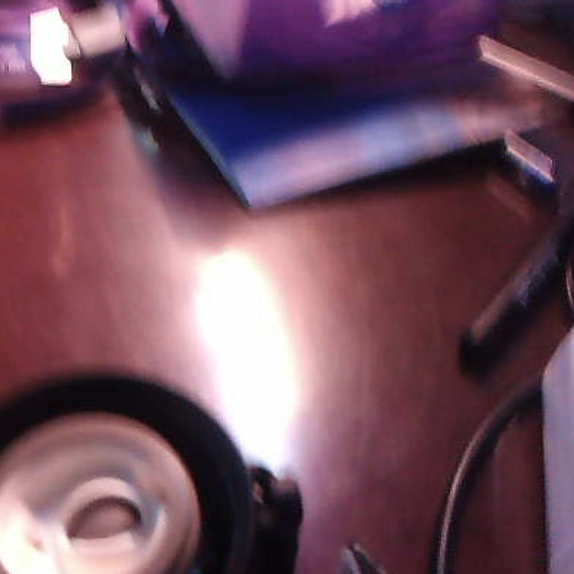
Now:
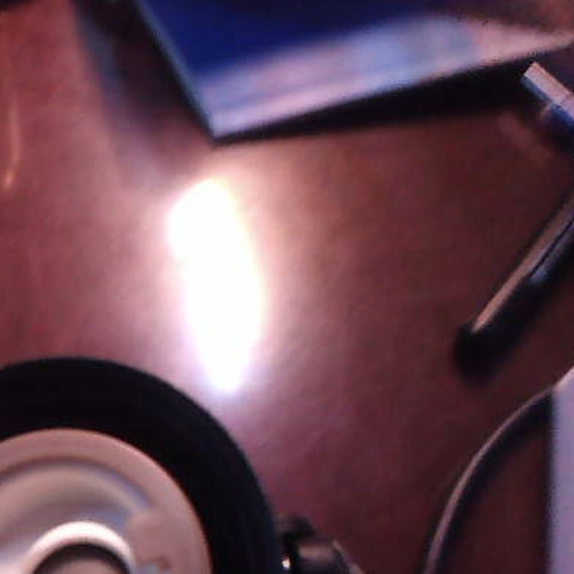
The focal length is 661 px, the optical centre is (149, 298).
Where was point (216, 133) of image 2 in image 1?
[250, 204]
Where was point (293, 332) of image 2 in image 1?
[323, 347]
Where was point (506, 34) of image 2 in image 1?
[486, 119]
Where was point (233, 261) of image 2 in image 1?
[270, 296]
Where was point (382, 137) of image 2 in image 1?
[388, 202]
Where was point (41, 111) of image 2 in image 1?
[108, 195]
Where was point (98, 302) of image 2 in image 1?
[163, 328]
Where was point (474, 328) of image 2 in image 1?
[471, 335]
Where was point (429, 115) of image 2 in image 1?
[426, 185]
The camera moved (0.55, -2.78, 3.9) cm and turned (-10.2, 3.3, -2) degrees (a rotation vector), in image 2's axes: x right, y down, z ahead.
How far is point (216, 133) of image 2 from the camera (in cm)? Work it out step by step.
Match in image 1: (250, 204)
Lens distortion: small
Corrected for the turn = (250, 204) rotated by (10.2, -3.3, 2) degrees = (220, 84)
Disparity in y = 84 − 133 = -49 px
Pixels from centre = 84 − 298 = -214 px
Depth = (focal length × move down − pixels from centre × move ahead) / disparity = (661 × (-2.78) − (-214) × 3.9) / (-49) = (-1837.58 − (-834.6)) / (-49) = -1002.98 / (-49) = 20.5 cm
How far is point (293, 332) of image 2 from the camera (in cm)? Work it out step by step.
Match in image 1: (323, 347)
Lens distortion: small
Corrected for the turn = (323, 347) rotated by (10.2, -3.3, 2) degrees = (283, 234)
Disparity in y = 234 − 332 = -98 px
Pixels from centre = 234 − 298 = -64 px
Depth = (focal length × move down − pixels from centre × move ahead) / disparity = (661 × (-2.78) − (-64) × 3.9) / (-98) = (-1837.58 − (-249.6)) / (-98) = -1587.98 / (-98) = 16.2 cm
